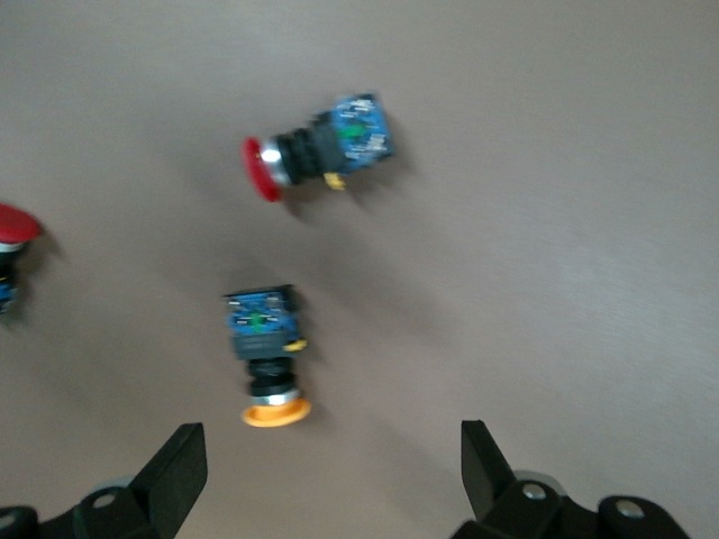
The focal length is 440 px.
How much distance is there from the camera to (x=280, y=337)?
24.7cm

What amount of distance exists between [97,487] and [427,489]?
0.242 m

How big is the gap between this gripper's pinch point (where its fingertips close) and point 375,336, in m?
0.108

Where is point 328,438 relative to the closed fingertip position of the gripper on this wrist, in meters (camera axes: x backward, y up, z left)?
(-0.118, -0.049, 0.011)

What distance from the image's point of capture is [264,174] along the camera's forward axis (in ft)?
0.768

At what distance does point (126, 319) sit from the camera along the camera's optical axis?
0.296 meters

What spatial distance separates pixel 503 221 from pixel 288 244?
129 mm

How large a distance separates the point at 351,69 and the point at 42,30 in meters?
0.206

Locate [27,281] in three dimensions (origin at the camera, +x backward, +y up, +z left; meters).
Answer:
(-0.305, -0.007, 0.237)

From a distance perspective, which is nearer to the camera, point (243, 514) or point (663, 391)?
point (663, 391)

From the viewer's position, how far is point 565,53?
0.759 feet

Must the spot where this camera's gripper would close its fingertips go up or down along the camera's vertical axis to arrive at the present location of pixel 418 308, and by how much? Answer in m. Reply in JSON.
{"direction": "up", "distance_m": 0.038}

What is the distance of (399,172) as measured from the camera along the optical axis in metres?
0.253

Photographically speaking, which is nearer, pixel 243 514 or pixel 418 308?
pixel 418 308

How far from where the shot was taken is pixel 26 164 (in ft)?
0.961

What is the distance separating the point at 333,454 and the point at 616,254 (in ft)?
0.689

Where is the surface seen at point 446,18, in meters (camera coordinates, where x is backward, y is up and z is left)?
(-0.239, 0.140, -0.047)

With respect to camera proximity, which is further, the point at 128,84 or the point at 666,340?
the point at 128,84

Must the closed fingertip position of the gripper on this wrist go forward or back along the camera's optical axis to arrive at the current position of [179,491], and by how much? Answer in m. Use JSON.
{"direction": "back", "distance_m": 0.037}

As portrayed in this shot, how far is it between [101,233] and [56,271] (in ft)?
0.152

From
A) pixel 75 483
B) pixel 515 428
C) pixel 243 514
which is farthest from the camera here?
pixel 75 483

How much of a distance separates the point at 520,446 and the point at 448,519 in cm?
6.8

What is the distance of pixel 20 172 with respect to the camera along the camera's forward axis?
0.294 m

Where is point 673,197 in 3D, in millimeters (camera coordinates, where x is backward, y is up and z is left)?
(-231, 40, -167)

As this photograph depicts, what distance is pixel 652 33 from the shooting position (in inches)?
8.80

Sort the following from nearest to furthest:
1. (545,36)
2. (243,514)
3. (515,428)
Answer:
(545,36) < (515,428) < (243,514)

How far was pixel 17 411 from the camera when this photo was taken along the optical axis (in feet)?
1.053
